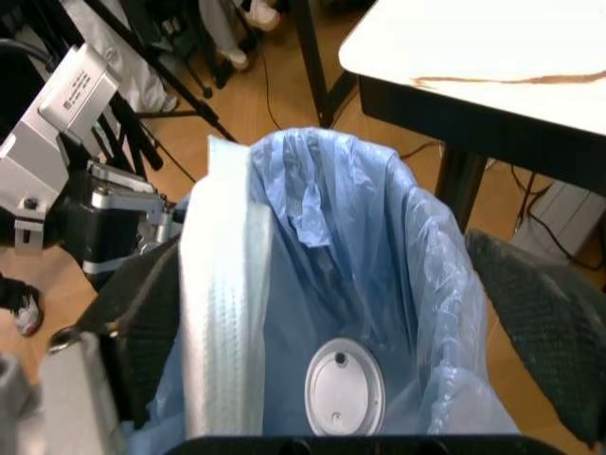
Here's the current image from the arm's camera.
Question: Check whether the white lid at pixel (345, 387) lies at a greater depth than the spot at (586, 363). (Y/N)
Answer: Y.

